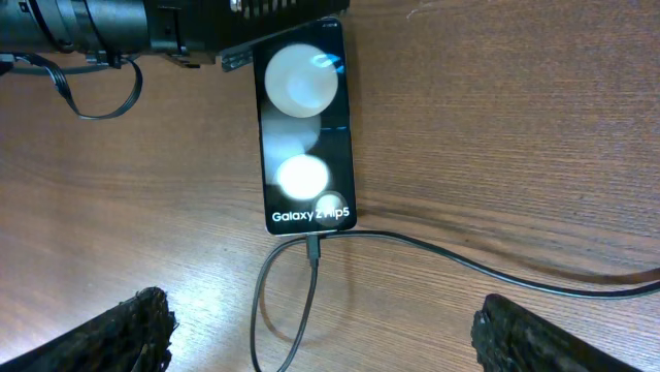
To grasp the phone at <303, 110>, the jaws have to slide left.
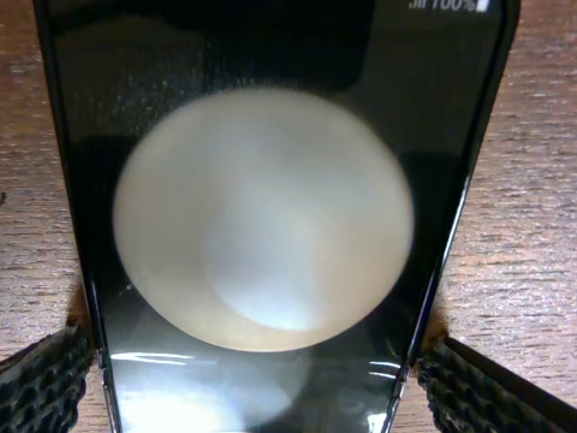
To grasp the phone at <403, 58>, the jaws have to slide right.
